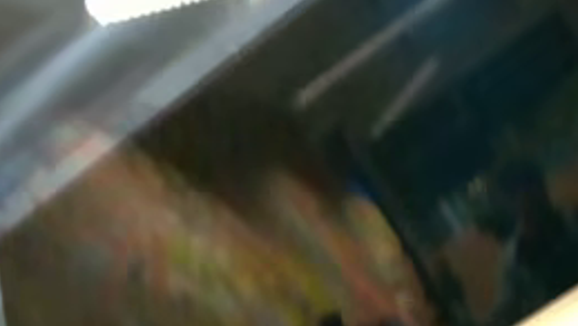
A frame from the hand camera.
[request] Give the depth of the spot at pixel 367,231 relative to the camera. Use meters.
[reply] 0.800 meters, roughly.
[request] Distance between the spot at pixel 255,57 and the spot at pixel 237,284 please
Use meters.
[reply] I get 0.265 meters.
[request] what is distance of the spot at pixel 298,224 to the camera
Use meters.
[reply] Its depth is about 0.830 meters.
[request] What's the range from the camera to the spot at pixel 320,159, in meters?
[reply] Close to 0.831 meters.
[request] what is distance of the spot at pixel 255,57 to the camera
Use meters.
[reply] Looks like 0.875 meters.
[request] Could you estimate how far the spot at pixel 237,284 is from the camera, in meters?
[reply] Maybe 0.847 meters.
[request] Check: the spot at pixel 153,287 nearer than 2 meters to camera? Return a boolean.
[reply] True
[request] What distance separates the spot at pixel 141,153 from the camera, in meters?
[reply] The spot at pixel 141,153 sits about 0.912 meters away.
